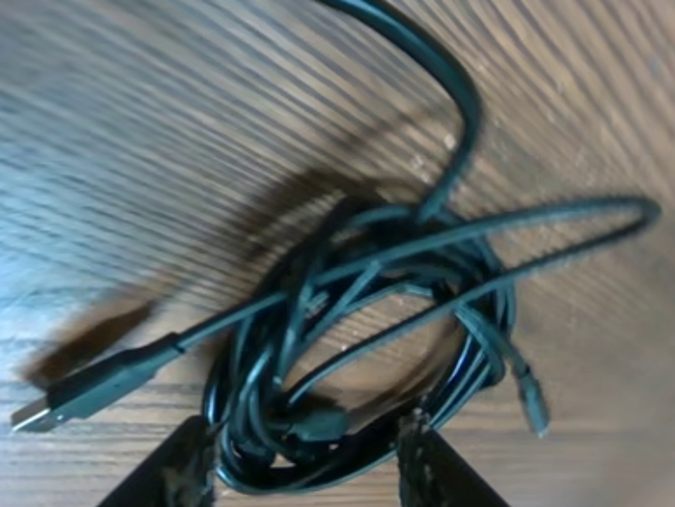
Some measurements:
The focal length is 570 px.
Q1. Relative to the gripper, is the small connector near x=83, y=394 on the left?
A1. yes

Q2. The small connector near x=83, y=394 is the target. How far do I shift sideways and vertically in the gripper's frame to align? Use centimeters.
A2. 6.3 cm to the left; 3.2 cm down

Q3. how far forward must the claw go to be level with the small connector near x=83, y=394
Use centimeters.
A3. approximately 5.0 cm

